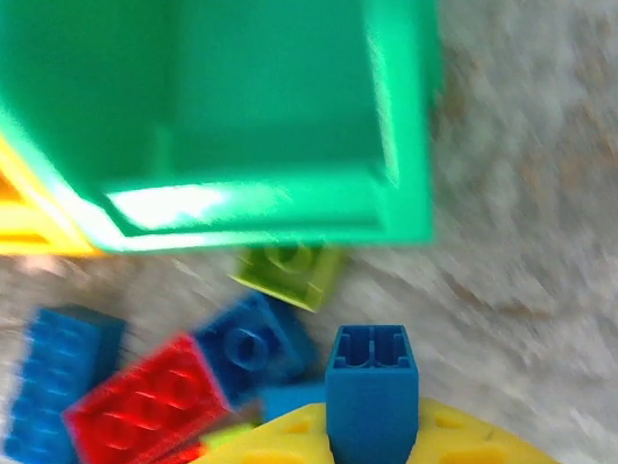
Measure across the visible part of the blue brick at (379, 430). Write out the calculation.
Physical size ≈ 1.5 cm
Opposite edges: (327, 430), (417, 430)
Size in pixels = 417 - 327 = 90 px
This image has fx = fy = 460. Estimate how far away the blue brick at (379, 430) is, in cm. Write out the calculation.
Depth = focal length · physical size / size in pixels = 460 · 1.5 / 90 = 7.7 cm
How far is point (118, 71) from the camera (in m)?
0.161
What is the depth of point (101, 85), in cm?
15.3
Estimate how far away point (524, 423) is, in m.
0.157
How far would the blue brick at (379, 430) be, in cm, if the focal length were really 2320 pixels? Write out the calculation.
Depth = focal length · physical size / size in pixels = 2320 · 1.5 / 90 = 38.7 cm
